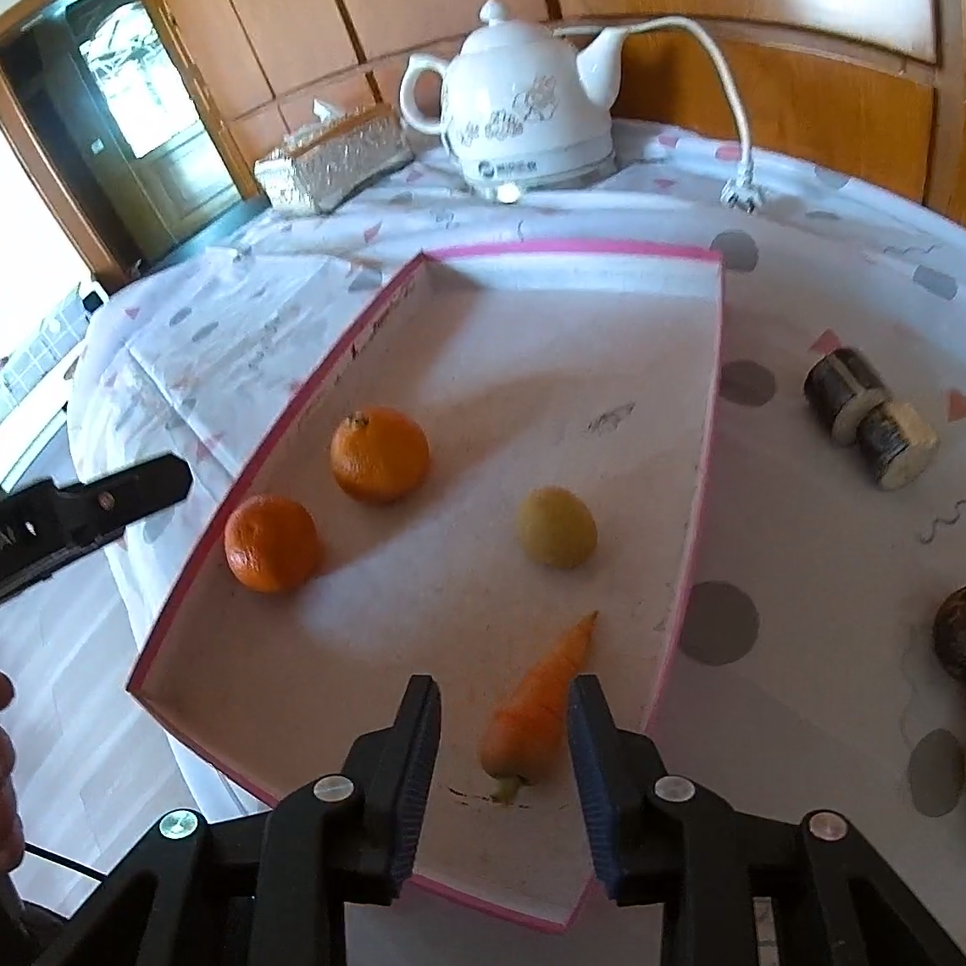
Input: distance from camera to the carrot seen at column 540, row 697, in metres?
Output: 0.151 m
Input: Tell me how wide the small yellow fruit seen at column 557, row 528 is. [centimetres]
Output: 2.8 cm
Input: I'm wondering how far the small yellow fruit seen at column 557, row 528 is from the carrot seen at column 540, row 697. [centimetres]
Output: 5.7 cm
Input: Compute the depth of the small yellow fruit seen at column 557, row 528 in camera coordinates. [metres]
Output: 0.174 m
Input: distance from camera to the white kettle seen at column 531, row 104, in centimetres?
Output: 31.1 cm
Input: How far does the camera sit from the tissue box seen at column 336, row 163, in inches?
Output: 19.0 in
